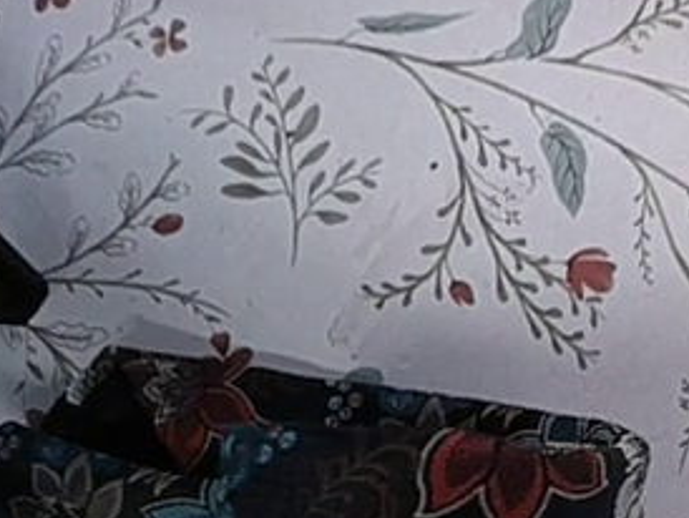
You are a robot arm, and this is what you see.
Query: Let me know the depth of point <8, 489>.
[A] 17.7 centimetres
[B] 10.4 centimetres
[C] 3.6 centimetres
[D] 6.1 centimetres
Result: A
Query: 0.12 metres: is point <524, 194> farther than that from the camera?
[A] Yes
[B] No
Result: A
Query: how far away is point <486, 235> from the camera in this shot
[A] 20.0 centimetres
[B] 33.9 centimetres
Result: A
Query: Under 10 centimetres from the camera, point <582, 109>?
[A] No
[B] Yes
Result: A
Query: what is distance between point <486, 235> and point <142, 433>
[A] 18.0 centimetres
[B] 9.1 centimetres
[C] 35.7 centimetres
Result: B
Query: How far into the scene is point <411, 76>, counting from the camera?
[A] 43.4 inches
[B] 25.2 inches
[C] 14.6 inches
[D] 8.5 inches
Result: D
